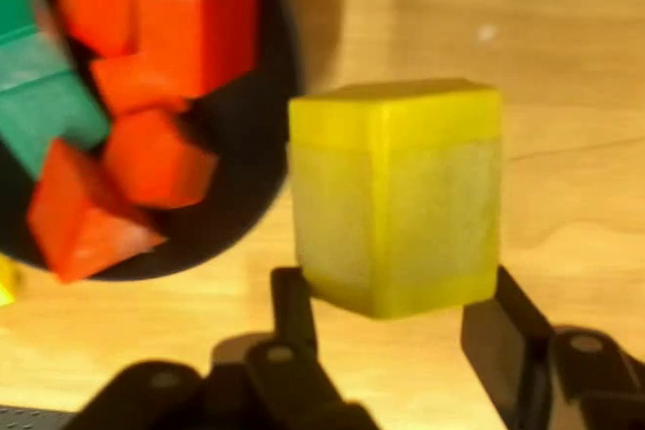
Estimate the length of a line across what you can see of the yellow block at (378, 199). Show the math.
Actual size ≈ 4.4 cm
Edges: (292, 199), (500, 199)
Size in the image = 500 - 292 = 208 px
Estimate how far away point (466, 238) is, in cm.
14.4
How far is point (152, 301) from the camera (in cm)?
38.5
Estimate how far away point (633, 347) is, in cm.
34.5
